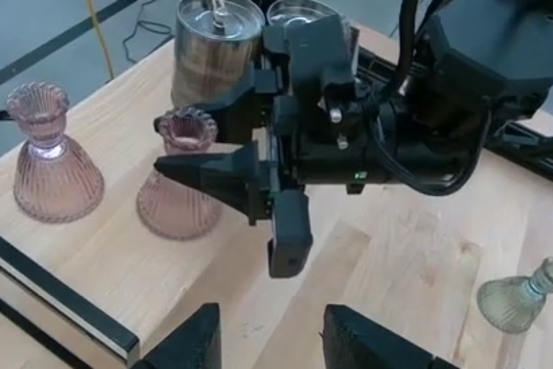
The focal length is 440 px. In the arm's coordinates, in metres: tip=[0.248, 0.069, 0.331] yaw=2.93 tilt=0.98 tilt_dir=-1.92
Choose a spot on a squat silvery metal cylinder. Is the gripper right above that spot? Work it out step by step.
Squat silvery metal cylinder: pixel (217, 41)
Where the gripper would land: below the picture
Error right in the picture ≈ 0.000 m
Error up in the picture ≈ 0.286 m
Picture right, in the arm's axes = (cos(yaw), sin(yaw)) = (cos(2.93), sin(2.93)) = (-0.978, 0.210)
Picture up, in the arm's axes = (-sin(yaw), cos(yaw)) = (-0.210, -0.978)
Move = error right × picture right + error up × picture up = 0.000 × (-0.978, 0.210) + 0.286 × (-0.210, -0.978) = (-0.060, -0.280) m
New position = tip + move = (0.248, 0.069) + (-0.060, -0.280) = (0.188, -0.211) m
Distance to move = √((-0.060)² + (-0.280)²) = 0.286 m
Lined up (within 0.02 m)? 0.286 ≥ 0.02, so no
